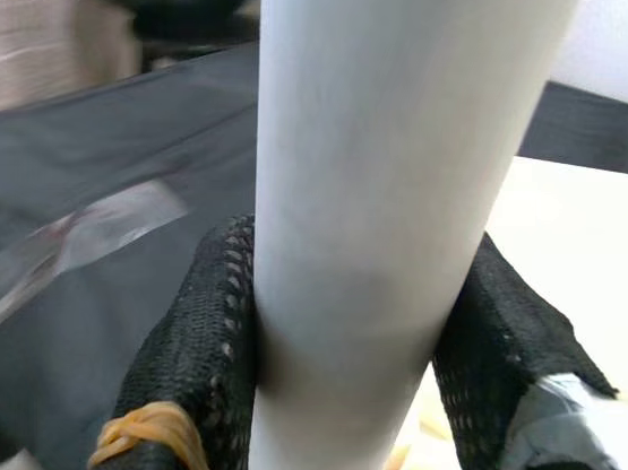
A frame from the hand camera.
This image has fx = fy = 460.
depth from camera for the point at x=569, y=339
62 millimeters

Which is farther away in this picture, the point at x=83, y=373 or the point at x=413, y=344?
the point at x=83, y=373

the point at x=154, y=259 vs the point at x=207, y=293, which is further away
the point at x=154, y=259

Distance of the point at x=62, y=419 from the lens?
240 millimeters

